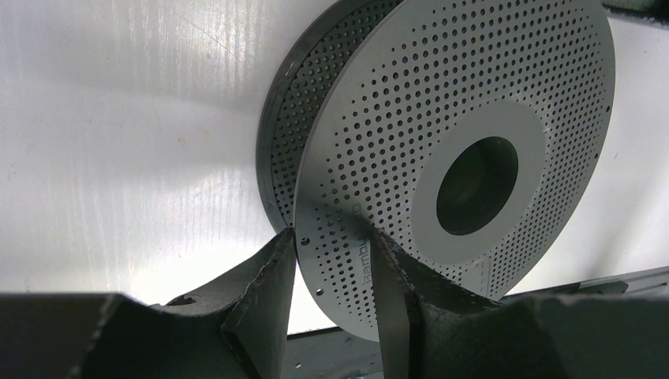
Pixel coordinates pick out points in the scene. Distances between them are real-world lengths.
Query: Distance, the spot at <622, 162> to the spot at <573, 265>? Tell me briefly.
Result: Roughly 13.8 centimeters.
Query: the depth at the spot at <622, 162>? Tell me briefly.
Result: Around 37.0 centimeters.
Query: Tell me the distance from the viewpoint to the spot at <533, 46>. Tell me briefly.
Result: About 14.9 centimeters.
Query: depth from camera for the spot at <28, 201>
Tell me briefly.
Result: The spot at <28, 201> sits about 15.8 centimeters away.
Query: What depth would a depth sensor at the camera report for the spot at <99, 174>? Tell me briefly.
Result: The camera is 16.6 centimeters from the spot at <99, 174>.
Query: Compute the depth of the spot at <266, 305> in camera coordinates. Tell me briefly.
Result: The camera is 8.3 centimeters from the spot at <266, 305>.
